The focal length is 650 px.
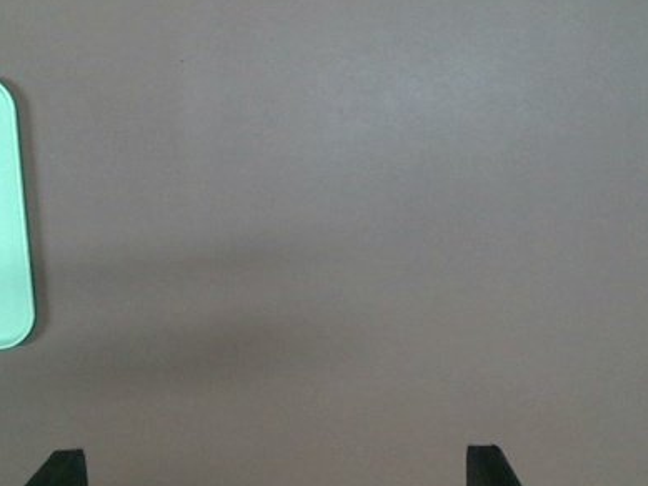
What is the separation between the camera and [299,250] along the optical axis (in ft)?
2.082

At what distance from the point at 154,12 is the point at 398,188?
0.945 ft

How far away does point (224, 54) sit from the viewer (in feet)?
1.996

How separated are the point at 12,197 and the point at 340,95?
13.06 inches

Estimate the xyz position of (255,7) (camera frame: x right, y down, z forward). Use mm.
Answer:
(-65, -224, 603)

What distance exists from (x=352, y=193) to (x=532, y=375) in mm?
259

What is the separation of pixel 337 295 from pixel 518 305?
0.182 metres

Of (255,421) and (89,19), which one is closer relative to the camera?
(89,19)

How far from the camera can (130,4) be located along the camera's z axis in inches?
23.65

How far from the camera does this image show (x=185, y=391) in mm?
652

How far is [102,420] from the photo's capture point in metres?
0.654

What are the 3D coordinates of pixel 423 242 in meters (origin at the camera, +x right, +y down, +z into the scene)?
(0.098, -0.001, 0.636)

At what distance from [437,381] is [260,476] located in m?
0.205

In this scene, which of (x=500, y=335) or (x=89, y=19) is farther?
(x=500, y=335)

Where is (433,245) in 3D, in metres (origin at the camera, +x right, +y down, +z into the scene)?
(0.108, 0.002, 0.636)

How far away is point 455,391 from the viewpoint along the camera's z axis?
25.84 inches

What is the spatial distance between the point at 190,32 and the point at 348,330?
0.327 metres

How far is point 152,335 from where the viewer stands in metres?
0.643

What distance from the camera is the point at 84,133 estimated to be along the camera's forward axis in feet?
2.021

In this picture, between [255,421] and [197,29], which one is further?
[255,421]

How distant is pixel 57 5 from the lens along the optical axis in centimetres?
60.0
